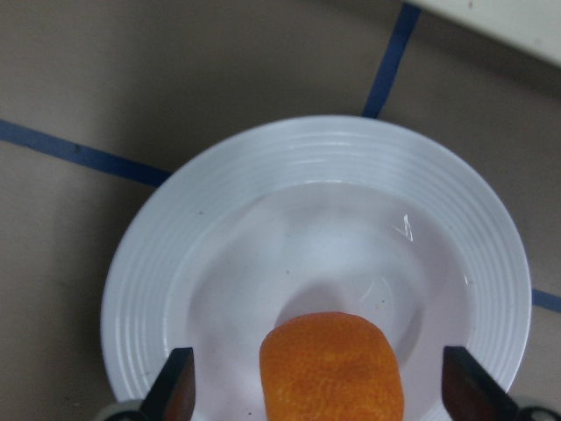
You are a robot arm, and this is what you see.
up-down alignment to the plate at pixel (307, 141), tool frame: 9 cm up
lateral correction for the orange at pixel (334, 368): 1 cm to the right
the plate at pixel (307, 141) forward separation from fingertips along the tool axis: 4 cm
